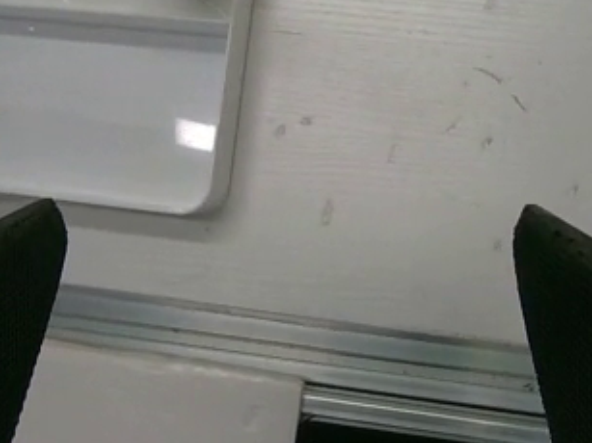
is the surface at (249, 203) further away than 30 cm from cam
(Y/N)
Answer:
Y.
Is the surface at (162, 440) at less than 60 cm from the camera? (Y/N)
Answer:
Y.
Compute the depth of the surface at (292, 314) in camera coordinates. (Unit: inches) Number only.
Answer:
16
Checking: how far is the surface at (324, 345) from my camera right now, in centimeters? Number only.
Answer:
42
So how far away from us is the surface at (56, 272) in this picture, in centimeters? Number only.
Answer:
15
